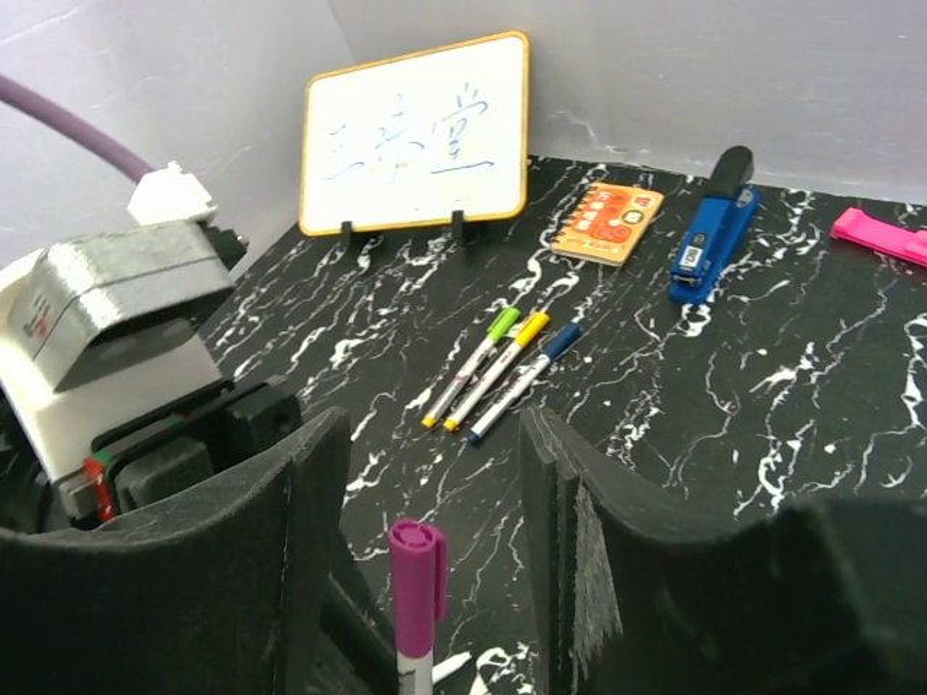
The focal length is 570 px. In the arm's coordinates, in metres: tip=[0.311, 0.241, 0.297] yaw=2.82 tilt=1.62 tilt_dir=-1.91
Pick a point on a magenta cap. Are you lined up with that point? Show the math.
Magenta cap: pixel (416, 581)
Spot straight below the gripper: (601, 672)
Error right in the picture ≈ -0.012 m
Error up in the picture ≈ -0.034 m (as if seen from straight overhead; perspective puts the point's pixel above the landing spot)
Picture right, in the arm's axes = (cos(yaw), sin(yaw)) = (cos(2.82), sin(2.82)) = (-0.949, 0.316)
Picture up, in the arm's axes = (-sin(yaw), cos(yaw)) = (-0.316, -0.949)
Move = error right × picture right + error up × picture up = -0.012 × (-0.949, 0.316) + (-0.034) × (-0.316, -0.949) = (0.022, 0.028) m
New position = tip + move = (0.311, 0.241) + (0.022, 0.028) = (0.333, 0.269) m
Length of the move = √(0.022² + 0.028²) = 0.036 m
Lined up (within 0.02 m)? 0.036 ≥ 0.02, so no
